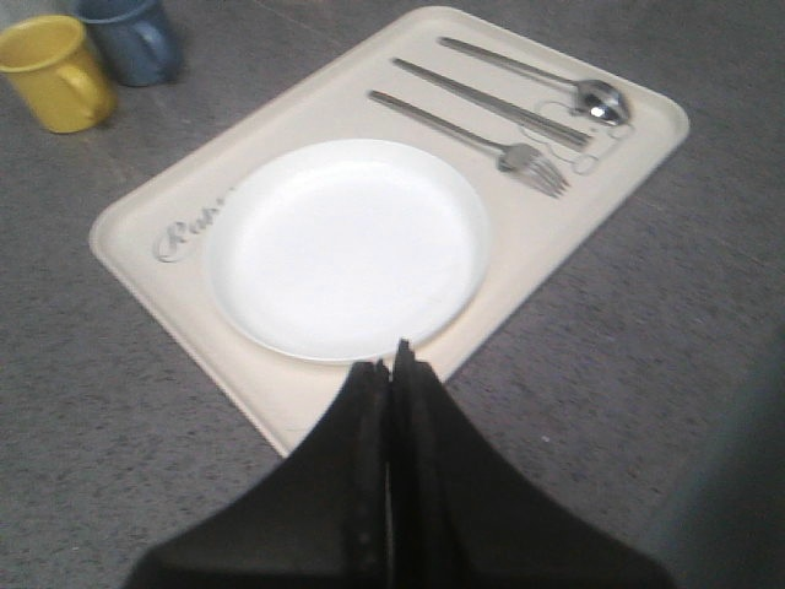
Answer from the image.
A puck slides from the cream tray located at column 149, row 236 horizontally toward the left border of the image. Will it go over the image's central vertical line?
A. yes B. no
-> B
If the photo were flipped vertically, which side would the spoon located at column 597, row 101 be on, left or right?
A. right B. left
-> A
